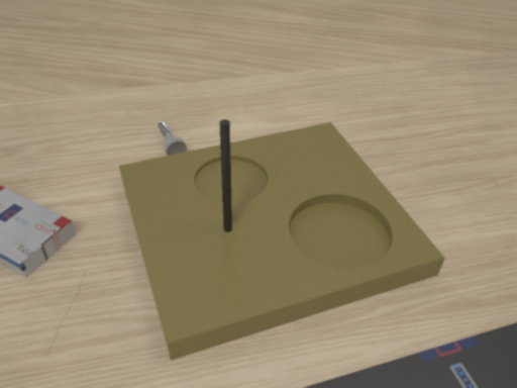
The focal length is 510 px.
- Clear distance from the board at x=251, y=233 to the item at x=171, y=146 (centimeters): 1.2
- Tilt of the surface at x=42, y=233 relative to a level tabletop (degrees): 1
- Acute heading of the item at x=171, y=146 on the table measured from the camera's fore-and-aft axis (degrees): 26
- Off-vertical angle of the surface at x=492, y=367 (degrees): 90
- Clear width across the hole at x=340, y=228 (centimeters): 5.5
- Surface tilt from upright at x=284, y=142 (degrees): 90
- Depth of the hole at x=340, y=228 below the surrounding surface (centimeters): 0.7
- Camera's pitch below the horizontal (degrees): 42
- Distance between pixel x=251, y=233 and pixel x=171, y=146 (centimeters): 9.5
